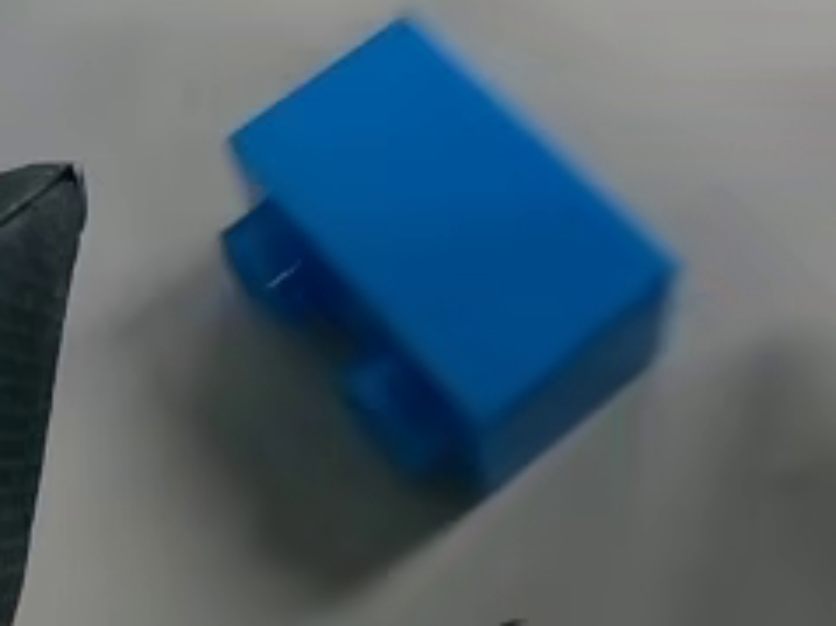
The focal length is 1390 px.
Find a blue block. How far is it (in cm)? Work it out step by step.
Pixel: (424, 232)
Edges: (300, 88), (581, 418)
Apparent size = √((581 − 300)² + (418 − 88)²) = 433 px
Physical size ≈ 3.3 cm
Depth = focal length × physical size ÷ apparent size = 1390 × 3.3 ÷ 433 = 10.6 cm
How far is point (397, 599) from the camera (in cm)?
10.3
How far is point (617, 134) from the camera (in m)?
0.121
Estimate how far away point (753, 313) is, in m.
0.110
